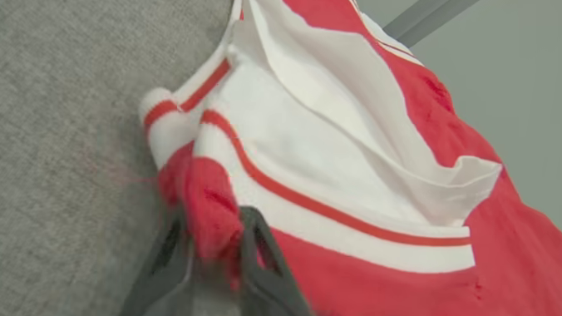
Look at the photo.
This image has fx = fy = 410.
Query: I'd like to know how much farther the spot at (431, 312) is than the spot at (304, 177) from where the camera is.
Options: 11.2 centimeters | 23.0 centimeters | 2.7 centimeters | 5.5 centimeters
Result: 2.7 centimeters
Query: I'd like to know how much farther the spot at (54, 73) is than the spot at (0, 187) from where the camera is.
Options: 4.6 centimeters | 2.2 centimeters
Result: 2.2 centimeters
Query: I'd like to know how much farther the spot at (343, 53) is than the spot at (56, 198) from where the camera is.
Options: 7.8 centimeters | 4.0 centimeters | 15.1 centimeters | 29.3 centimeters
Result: 7.8 centimeters
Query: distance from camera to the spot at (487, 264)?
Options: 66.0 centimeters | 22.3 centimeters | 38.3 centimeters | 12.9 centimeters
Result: 22.3 centimeters
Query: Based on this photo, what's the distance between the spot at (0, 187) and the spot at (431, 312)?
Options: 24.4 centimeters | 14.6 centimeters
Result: 14.6 centimeters
